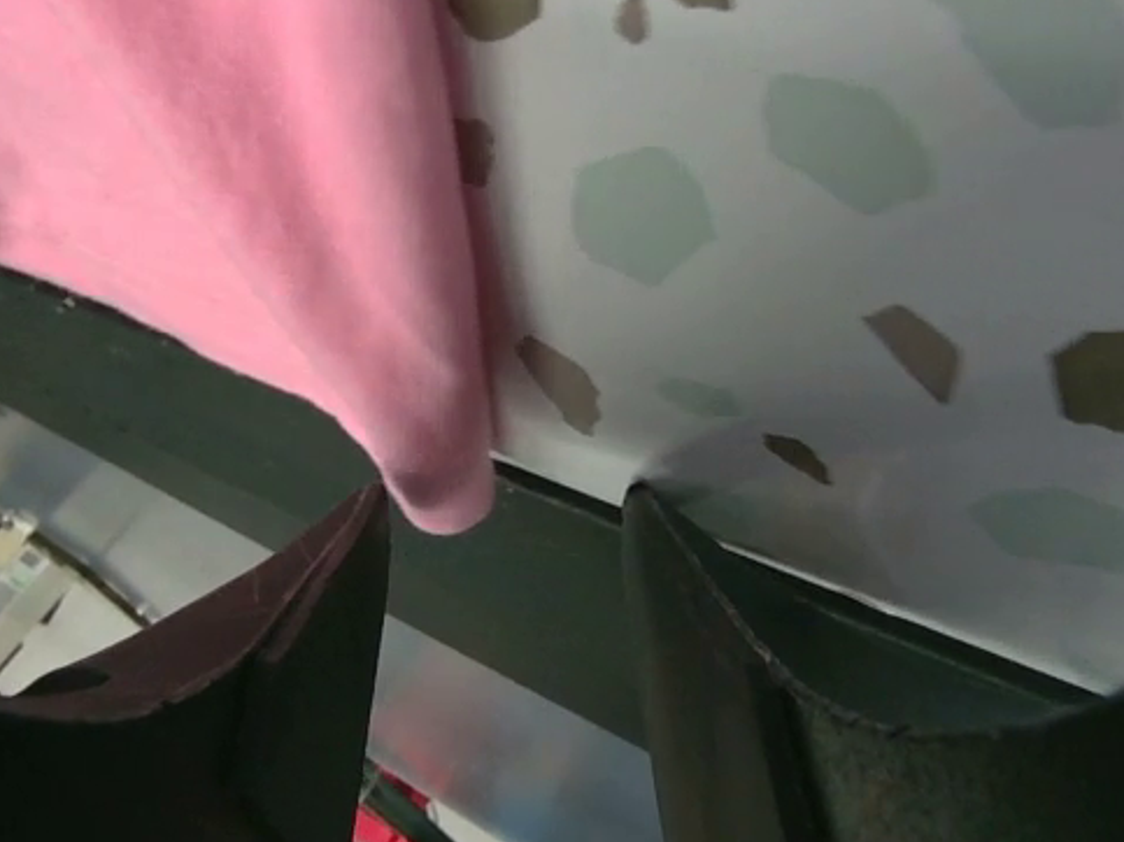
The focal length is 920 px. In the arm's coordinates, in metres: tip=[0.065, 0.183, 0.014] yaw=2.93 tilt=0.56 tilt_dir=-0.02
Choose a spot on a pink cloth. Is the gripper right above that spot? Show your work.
Pink cloth: pixel (126, 45)
Spot straight below the gripper: (541, 443)
Gap right in the picture ≈ -0.047 m
Gap up in the picture ≈ 0.070 m
Picture right, in the arm's axes = (cos(yaw), sin(yaw)) = (cos(2.93), sin(2.93)) = (-0.978, 0.210)
Picture up, in the arm's axes = (-sin(yaw), cos(yaw)) = (-0.210, -0.978)
Move = gap right × picture right + gap up × picture up = -0.047 × (-0.978, 0.210) + 0.070 × (-0.210, -0.978) = (0.031, -0.078) m
Goal = tip + move = (0.065, 0.183) + (0.031, -0.078) = (0.096, 0.105) m
Length of the move = √(0.031² + (-0.078)²) = 0.084 m
Lined up (within 0.02 m)? 0.084 ≥ 0.02, so no
